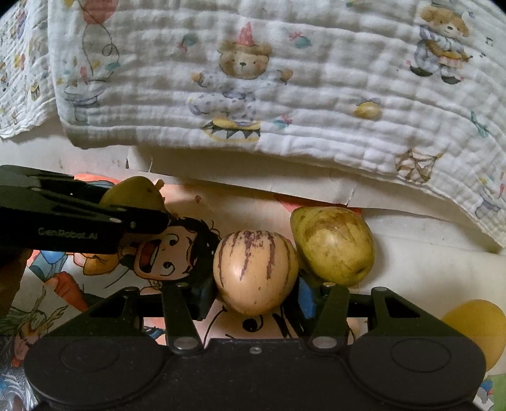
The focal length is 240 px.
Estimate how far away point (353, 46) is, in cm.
9.7
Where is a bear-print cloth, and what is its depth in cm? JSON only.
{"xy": [185, 73], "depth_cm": 11.8}
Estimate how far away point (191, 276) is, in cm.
17.3
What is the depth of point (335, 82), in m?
0.114
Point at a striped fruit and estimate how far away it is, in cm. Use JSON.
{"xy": [255, 267], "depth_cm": 11.3}
